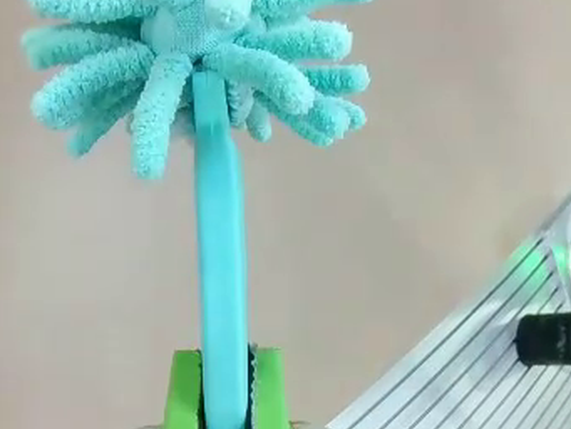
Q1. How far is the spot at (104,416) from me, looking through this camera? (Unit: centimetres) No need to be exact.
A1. 36 cm

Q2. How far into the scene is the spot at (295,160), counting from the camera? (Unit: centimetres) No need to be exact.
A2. 48 cm

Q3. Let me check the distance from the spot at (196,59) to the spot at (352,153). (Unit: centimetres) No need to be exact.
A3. 40 cm

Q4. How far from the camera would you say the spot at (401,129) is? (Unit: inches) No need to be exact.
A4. 22 in

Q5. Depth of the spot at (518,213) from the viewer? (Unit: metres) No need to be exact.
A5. 0.66 m

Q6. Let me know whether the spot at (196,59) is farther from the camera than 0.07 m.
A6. yes

